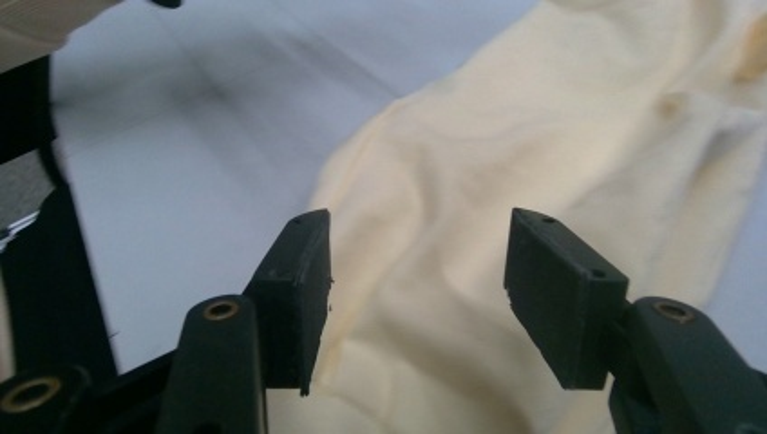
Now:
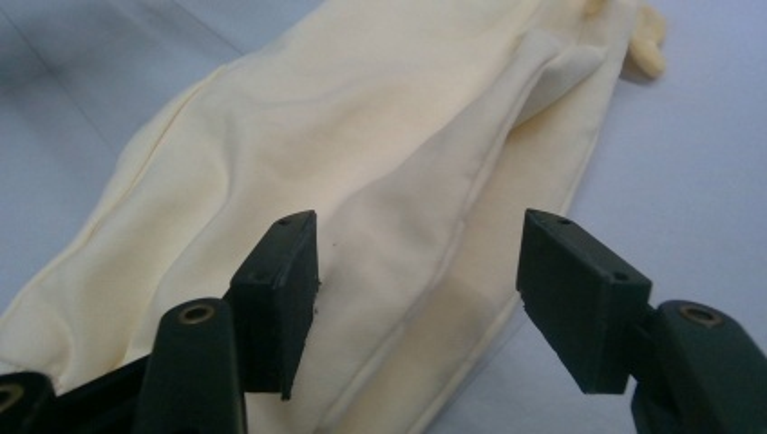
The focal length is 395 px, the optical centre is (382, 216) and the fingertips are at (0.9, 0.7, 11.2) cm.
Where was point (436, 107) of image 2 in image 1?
[590, 154]
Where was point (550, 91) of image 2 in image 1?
[716, 149]
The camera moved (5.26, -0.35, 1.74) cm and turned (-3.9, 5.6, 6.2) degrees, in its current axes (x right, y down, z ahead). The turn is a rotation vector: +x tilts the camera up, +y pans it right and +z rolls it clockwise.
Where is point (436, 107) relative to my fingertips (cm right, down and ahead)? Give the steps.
In image 1: (590, 154)
Lens distortion: small
Corrected for the turn = (590, 154) rotated by (3.9, -5.6, -6.2) degrees = (537, 110)
Disparity in x = 537 - 436 = 101 px
Pixels from centre = 537 - 382 = 155 px
Depth = (focal length × move right - pixels from centre × move ahead) / disparity = (395 × 5.26 - 155 × 1.74) / 101 = (2077.7 - 269.7) / 101 = 1808 / 101 = 17.9 cm
Right of the camera = (x - centre x) × depth / focal length = (436 - 382) × 17.9 / 395 = 2.4 cm
Down from the camera = (y - centre y) × depth / focal length = (107 - 216) × 17.9 / 395 = -4.9 cm
Offset = (right, down, depth) - fingertips = (2.4, -4.9, 17.9) - (0.9, 0.7, 11.2) = (1.5, -5.6, 6.7) cm
Would the fingertips close on that exact spot? no
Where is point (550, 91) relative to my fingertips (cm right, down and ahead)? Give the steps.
In image 1: (716, 149)
Lens distortion: small
Corrected for the turn = (716, 149) rotated by (3.9, -5.6, -6.2) degrees = (650, 95)
Disparity in x = 650 - 550 = 100 px
Pixels from centre = 650 - 382 = 268 px
Depth = (focal length × move right - pixels from centre × move ahead) / disparity = (395 × 5.26 - 268 × 1.74) / 100 = (2077.7 - 466.32) / 100 = 1611.38 / 100 = 16.1 cm
Right of the camera = (x - centre x) × depth / focal length = (550 - 382) × 16.1 / 395 = 6.8 cm
Down from the camera = (y - centre y) × depth / focal length = (91 - 216) × 16.1 / 395 = -5.1 cm
Offset = (right, down, depth) - fingertips = (6.8, -5.1, 16.1) - (0.9, 0.7, 11.2) = (5.9, -5.8, 4.9) cm
Would the fingertips close on that exact spot? no
